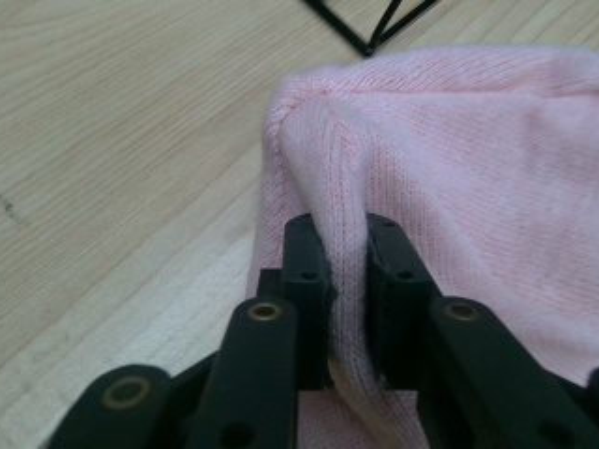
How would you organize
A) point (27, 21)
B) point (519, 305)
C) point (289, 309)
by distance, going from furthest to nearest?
point (27, 21) > point (519, 305) > point (289, 309)

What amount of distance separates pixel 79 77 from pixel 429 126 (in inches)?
5.15

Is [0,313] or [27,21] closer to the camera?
[0,313]

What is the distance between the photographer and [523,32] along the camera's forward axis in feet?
0.566

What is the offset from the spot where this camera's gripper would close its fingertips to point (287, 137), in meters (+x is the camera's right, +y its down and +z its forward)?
(-0.013, -0.034, 0.008)

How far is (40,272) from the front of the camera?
0.442 feet

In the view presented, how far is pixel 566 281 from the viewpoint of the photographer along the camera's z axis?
0.416 feet

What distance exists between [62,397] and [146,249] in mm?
52

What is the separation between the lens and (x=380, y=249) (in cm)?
8.7

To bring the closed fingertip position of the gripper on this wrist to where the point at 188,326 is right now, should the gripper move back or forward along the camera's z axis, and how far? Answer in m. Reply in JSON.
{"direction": "forward", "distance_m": 0.020}

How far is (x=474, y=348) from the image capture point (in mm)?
61

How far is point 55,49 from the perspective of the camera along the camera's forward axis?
15.6 centimetres

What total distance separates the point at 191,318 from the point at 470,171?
0.347 ft

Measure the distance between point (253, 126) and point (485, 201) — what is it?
0.086 metres

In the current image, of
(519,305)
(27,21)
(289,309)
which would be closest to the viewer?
(289,309)

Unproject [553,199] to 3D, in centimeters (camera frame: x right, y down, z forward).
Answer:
(8.6, -0.9, 13.6)

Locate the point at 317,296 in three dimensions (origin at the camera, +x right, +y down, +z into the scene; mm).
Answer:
(3, 14, 77)

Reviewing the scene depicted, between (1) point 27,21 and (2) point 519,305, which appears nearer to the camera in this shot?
(2) point 519,305

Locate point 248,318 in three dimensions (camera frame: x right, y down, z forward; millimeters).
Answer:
(-9, 16, 68)

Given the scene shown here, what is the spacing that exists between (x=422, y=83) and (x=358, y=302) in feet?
0.288

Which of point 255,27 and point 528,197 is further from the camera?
point 255,27

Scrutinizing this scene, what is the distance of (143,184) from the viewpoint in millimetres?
145

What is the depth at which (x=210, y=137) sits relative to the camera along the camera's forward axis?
0.495 ft

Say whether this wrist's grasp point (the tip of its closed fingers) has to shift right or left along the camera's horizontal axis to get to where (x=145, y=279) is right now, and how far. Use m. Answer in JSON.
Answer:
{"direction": "left", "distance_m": 0.061}

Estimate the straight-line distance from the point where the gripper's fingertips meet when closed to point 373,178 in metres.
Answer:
0.023

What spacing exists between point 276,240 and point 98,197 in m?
0.068

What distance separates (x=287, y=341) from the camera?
63 millimetres
